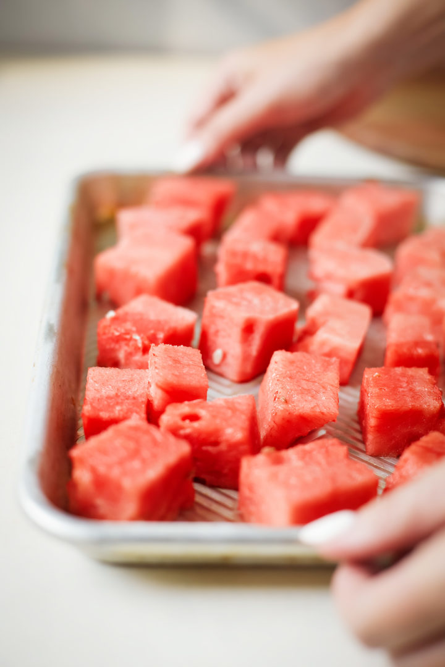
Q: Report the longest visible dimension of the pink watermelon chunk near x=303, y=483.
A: 3.8 cm
